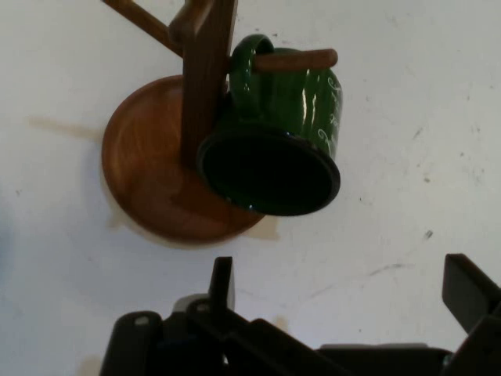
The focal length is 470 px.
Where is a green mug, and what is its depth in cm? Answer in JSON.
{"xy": [267, 157], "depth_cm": 32.5}
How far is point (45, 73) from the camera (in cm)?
41.5
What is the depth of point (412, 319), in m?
0.369
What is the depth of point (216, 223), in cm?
37.4
